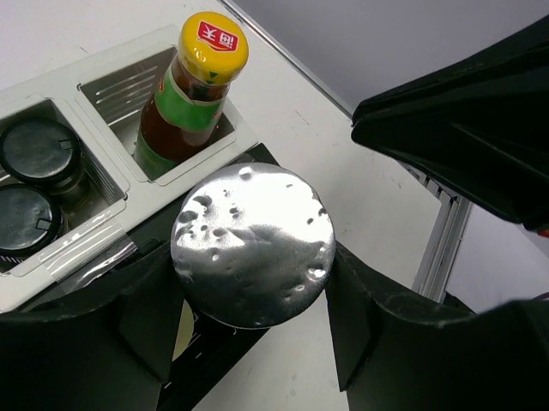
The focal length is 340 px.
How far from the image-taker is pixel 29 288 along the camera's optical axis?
17.8 centimetres

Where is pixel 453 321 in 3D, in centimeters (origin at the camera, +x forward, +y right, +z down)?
(4.5, 2.5, 1.5)

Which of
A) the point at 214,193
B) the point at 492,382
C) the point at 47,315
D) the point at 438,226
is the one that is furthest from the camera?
the point at 438,226

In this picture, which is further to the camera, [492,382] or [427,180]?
[427,180]

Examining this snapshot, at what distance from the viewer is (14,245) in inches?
7.01

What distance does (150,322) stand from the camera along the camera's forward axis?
0.331ft

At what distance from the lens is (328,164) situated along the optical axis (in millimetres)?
446

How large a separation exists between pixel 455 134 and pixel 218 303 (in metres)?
0.10

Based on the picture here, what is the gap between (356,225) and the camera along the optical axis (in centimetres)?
44.5

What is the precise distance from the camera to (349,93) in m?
0.50

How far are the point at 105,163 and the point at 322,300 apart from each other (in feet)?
0.95

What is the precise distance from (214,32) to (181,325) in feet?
0.53

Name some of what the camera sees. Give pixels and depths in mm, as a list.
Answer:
- red sauce bottle (193, 103): 184 mm
- rack (105, 141): 208 mm
- bench (292, 119): 436 mm

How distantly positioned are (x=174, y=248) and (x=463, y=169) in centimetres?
11.2

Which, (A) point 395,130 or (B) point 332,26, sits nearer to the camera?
(A) point 395,130

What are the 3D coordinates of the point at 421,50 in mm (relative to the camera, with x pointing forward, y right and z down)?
(409, 188, -195)

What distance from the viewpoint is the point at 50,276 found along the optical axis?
0.18 m

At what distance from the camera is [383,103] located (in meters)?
0.15
